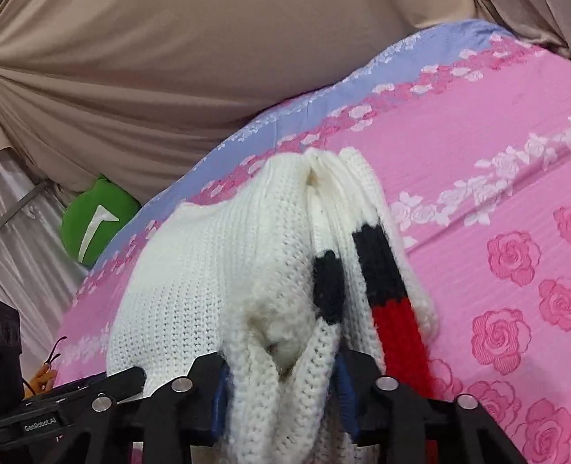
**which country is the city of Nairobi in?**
Kenya

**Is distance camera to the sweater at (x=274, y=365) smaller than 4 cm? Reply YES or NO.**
NO

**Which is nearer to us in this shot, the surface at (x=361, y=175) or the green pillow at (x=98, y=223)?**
the surface at (x=361, y=175)

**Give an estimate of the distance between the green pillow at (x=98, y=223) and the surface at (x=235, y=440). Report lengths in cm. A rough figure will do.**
102 cm

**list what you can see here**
A cream knit garment with black and red bands, pink floral fabric, a green cushion-like item, brown upholstery-like fabric and a black gripper.

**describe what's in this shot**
A black gripper is at a folded cream knit garment with black and red stripes, lying on pink floral fabric.

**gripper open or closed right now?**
It's partly open, with knit fabric between the fingers.

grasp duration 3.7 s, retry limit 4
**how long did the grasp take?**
3.7 s

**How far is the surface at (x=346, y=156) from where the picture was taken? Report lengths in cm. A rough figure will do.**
23 cm

